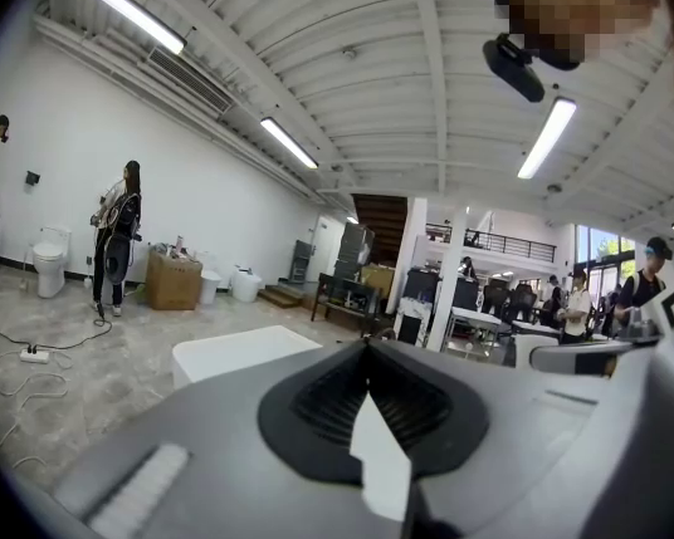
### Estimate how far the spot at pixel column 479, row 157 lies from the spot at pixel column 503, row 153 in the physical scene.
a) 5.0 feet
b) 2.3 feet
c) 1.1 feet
c)

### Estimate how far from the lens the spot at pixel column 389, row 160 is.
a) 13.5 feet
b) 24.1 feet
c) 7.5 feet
c)

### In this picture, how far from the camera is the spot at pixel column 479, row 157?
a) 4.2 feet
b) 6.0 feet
b)

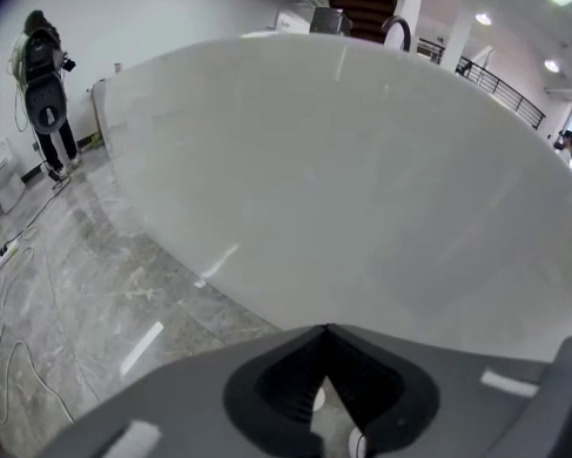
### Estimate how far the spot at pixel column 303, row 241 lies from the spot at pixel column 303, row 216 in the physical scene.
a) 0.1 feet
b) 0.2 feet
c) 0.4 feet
b)

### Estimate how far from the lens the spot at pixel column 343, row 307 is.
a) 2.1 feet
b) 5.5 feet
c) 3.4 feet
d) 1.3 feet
d)

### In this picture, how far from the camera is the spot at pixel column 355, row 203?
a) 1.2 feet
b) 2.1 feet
a)

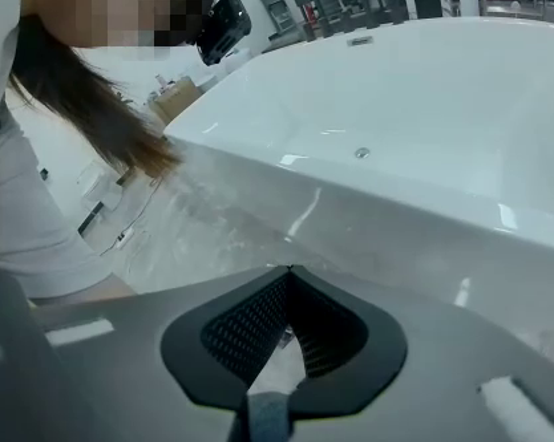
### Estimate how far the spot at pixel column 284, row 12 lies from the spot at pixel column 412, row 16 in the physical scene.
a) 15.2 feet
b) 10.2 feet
b)

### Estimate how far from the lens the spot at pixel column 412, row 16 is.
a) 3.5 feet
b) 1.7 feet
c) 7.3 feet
a)

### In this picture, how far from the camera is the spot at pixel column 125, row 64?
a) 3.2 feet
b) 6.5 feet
b)

